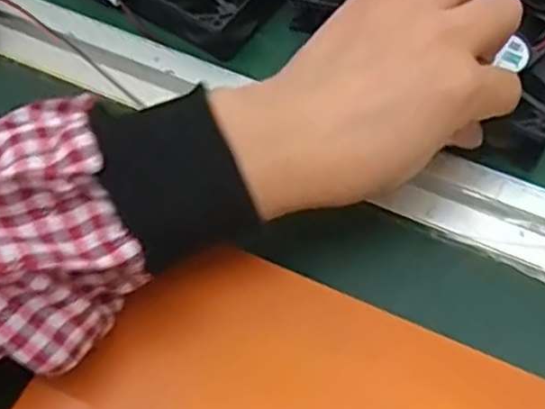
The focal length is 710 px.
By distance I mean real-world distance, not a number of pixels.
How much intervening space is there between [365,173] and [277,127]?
41 millimetres

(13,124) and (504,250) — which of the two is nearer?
(13,124)

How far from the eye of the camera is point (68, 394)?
292 mm

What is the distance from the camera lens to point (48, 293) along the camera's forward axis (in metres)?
0.26

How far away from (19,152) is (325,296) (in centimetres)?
13.2

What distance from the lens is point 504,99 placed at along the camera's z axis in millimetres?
303

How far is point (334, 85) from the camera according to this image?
0.28 m

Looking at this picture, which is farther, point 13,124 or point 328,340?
point 328,340

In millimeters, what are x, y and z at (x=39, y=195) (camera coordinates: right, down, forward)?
(-79, -2, 254)

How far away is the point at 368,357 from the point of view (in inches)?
11.68

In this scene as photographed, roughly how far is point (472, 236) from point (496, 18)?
0.325ft

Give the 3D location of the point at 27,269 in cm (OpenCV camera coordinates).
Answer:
(-8.0, 2.2, 24.5)

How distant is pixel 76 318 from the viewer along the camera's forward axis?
0.27 metres

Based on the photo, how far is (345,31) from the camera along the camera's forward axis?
0.29 m

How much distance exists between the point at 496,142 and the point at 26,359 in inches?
9.25

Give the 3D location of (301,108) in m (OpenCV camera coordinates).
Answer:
(0.012, -0.037, 0.282)

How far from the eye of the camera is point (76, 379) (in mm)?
293

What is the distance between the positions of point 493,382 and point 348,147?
114 millimetres

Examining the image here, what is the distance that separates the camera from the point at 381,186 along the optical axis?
295 millimetres

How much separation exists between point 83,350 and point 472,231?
7.11 inches
